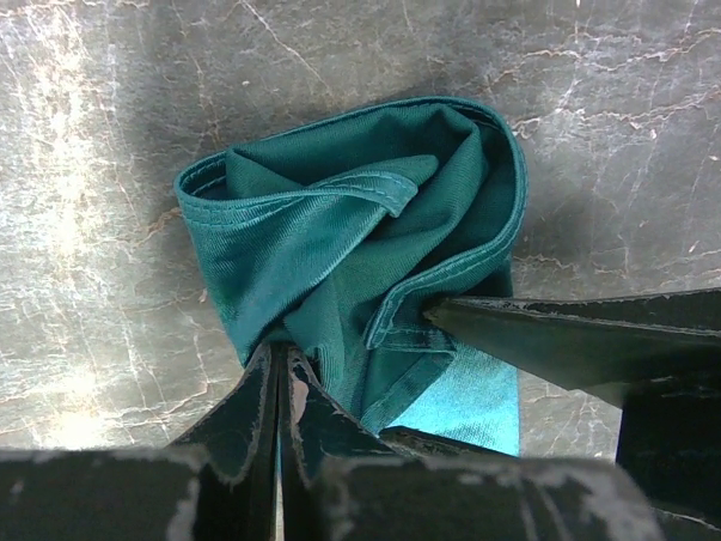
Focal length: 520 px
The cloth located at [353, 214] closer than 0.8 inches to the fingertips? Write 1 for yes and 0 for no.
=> 0
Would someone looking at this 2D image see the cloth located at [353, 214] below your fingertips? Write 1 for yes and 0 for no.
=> 0
